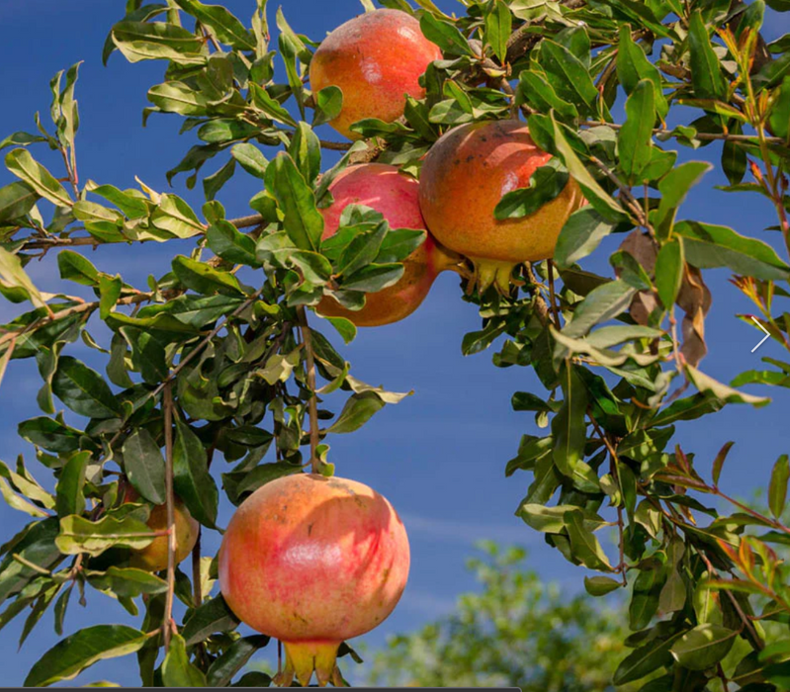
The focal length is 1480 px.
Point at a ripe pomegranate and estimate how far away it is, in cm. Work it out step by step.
Position in the image: (312, 566)
Opposite edges: (287, 685), (332, 477)
Size in the image = √((332 − 287)² + (685 − 477)²) = 213 px
Actual size ≈ 10.0 cm
Distance from the camera = focal length × actual size / size in the image = 1480 × 10.0 / 213 = 69.5 cm
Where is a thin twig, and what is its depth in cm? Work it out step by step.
Position in the image: (170, 513)
Opposite edges: (168, 383), (168, 648)
Size in the image = 648 − 383 = 265 px
Actual size ≈ 13.6 cm
Distance from the camera = focal length × actual size / size in the image = 1480 × 13.6 / 265 = 76.0 cm
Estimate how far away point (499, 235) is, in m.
0.76
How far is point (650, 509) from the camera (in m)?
0.83
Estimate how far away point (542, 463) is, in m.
0.86
